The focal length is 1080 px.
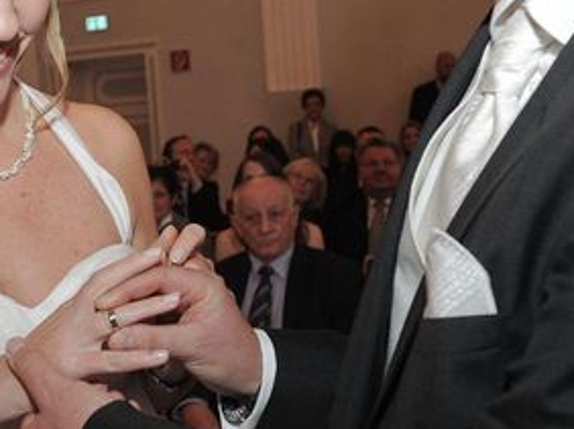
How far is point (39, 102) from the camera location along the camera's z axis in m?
1.94

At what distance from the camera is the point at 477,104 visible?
1.39 meters

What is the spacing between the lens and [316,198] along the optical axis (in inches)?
281

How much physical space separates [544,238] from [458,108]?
450 millimetres

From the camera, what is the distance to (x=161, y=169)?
795 centimetres

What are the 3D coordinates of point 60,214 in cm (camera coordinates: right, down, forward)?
(-39, 0, 181)

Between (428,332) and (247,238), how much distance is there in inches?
142

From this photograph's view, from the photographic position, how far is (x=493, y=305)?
1092 mm

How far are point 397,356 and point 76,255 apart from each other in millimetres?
726

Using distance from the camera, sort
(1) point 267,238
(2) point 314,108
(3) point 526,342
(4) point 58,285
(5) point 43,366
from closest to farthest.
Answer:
(3) point 526,342 → (5) point 43,366 → (4) point 58,285 → (1) point 267,238 → (2) point 314,108

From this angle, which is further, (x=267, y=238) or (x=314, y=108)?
(x=314, y=108)

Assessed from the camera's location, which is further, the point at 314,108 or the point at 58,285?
the point at 314,108

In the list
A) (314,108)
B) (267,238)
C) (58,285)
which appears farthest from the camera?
(314,108)

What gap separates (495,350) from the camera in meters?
1.11

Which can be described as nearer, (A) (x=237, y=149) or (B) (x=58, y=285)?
(B) (x=58, y=285)

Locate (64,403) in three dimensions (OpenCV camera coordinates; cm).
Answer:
(-28, 24, 136)

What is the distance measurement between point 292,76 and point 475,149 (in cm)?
1152

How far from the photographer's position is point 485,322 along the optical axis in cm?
109

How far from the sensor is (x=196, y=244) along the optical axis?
163 centimetres

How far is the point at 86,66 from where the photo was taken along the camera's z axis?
45.7 feet

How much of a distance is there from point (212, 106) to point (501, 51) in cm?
1199

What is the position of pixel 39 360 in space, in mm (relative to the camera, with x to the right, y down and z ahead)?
(-322, 192, 1384)

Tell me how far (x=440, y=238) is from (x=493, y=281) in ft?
0.22
